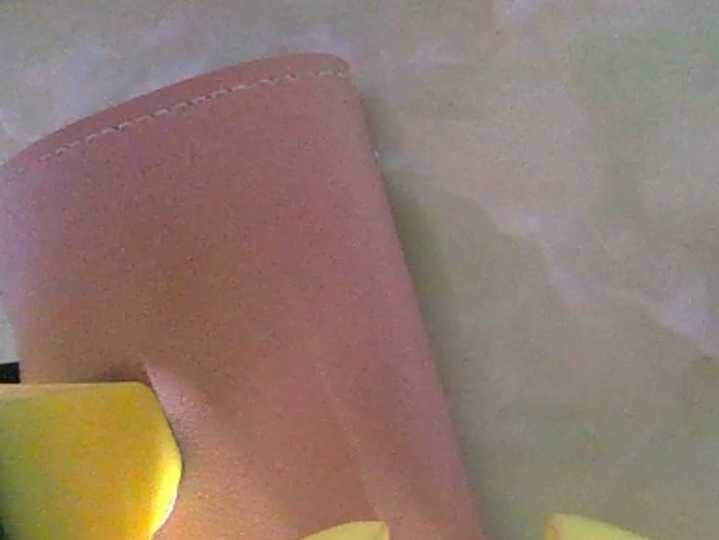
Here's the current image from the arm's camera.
(1) is the spot at pixel 526,539 behind the spot at pixel 34,311 depth-wise
Solution: nope
(2) Quick one: depth of the card holder located at 226,269 in inches?
Solution: 4.2 inches
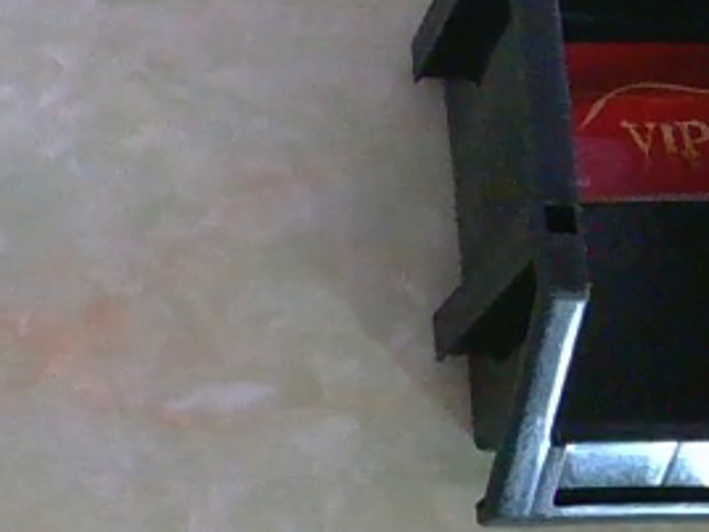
(3) is the black bin located at 509,176 behind the spot at pixel 207,1 depth-wise
Solution: nope
(4) Quick one: depth of the red card located at 660,120 in inches?
Solution: 13.4 inches
